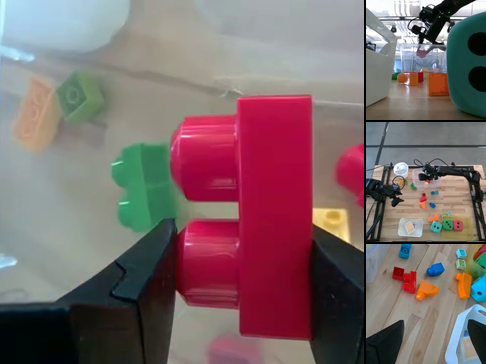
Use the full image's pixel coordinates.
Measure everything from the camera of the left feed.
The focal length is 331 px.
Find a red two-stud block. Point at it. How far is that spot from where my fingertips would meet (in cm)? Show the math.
Where the fingertips would meet: at (240, 238), depth ≈ 10.9 cm
Red two-stud block: at (250, 213), depth ≈ 8.5 cm
Ahead = object depth − fingertip depth = 8.5 − 10.9 = -2.4 cm
Right of the fingertips ≈ 0.0 cm
Down from the fingertips ≈ -1.0 cm
Straight-line distance = √(ahead² + right² + down²) = √((-2.4)² + 0.0² + (-1.0)²) = 2.6 cm
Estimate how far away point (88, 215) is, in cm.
30.1
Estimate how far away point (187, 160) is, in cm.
9.2
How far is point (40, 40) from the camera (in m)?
0.323
